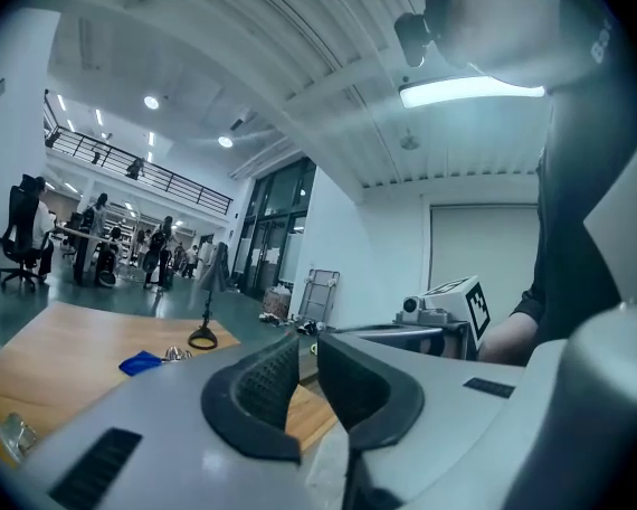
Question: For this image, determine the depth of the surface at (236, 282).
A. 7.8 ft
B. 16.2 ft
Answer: B.

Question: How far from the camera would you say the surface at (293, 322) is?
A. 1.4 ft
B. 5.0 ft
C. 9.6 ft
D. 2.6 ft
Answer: C.

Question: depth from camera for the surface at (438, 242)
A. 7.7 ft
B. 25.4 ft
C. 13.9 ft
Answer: A.

